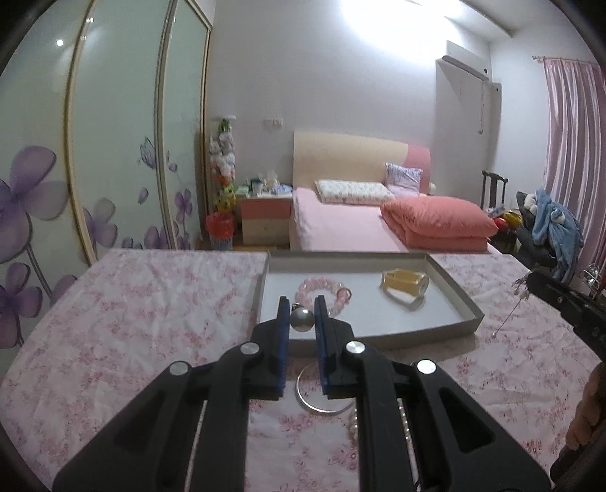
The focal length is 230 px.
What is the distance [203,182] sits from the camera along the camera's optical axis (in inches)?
83.00

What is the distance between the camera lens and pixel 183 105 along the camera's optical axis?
141.4 centimetres

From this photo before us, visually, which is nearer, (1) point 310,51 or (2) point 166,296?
(2) point 166,296

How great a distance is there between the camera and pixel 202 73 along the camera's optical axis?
1596 mm

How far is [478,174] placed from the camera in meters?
2.314

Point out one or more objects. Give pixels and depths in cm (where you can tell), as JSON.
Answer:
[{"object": "sliding wardrobe", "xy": [113, 151], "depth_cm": 77.3}, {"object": "yellow-strapped watch", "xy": [403, 284], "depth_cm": 35.4}, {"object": "silver pearl-like earring", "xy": [302, 320], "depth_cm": 12.1}, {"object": "folded pink quilt", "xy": [439, 225], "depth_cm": 114.8}, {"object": "pearl strand", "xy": [405, 424]}, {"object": "grey shallow box tray", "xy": [459, 293], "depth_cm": 32.6}]

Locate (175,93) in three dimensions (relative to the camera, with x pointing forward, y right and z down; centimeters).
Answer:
(123.2, -92.0, -111.5)

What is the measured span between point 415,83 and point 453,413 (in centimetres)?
281.9

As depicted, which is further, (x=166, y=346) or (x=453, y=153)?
(x=453, y=153)

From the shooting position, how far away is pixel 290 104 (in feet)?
6.287

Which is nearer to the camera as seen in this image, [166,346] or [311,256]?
[166,346]

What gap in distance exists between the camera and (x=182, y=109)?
1403mm

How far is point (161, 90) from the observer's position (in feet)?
3.342

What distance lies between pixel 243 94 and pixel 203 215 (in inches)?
49.90

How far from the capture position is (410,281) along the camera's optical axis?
371 mm

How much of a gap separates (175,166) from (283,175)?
1.070m

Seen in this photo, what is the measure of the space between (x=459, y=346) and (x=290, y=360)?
0.784 feet

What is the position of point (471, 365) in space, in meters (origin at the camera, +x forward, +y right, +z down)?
(0.221, 0.228, 0.160)
